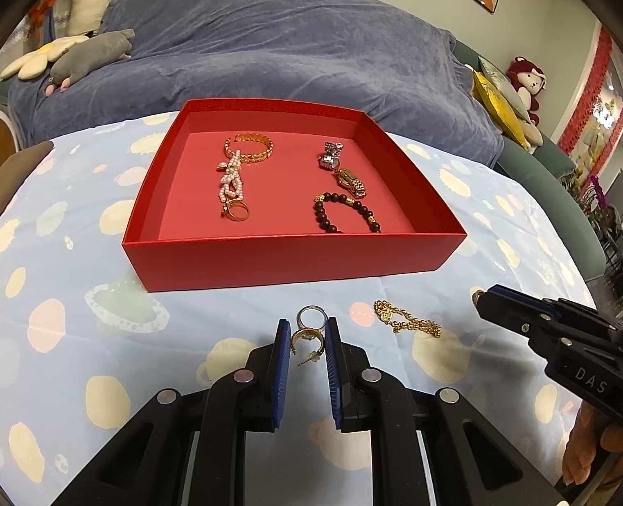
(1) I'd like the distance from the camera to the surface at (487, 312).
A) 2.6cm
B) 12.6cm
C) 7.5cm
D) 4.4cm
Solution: B
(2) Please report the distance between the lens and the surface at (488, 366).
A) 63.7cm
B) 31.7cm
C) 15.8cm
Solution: C
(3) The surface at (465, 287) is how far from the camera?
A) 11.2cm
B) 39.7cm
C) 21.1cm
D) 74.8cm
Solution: C
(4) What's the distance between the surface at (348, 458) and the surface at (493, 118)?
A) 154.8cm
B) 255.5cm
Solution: A
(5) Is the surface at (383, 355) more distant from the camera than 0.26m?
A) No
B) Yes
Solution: A
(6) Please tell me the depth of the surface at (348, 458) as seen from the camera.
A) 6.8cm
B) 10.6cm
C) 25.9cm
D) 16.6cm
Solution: B
